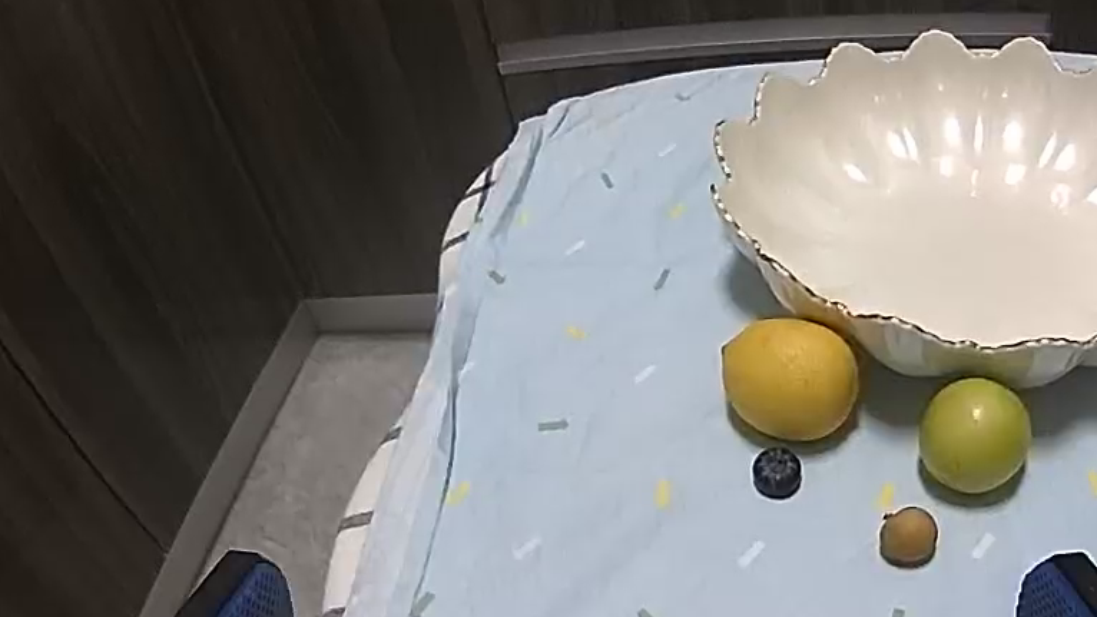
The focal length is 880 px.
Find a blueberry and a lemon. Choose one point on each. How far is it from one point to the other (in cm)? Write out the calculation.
Blueberry: at (772, 470), depth ≈ 37.4 cm
Lemon: at (788, 372), depth ≈ 36.8 cm
Offset across the image ≈ 4.3 cm
Depth offset = 37.4 − 36.8 = 0.6 cm
Straight-line distance = √(offset across the image² + depth offset²) = √(4.3² + 0.6²) = 4.3 cm
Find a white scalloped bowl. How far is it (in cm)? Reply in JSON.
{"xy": [1003, 218], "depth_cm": 48.7}
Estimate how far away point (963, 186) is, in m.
0.514
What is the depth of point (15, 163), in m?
0.657
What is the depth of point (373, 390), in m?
1.143
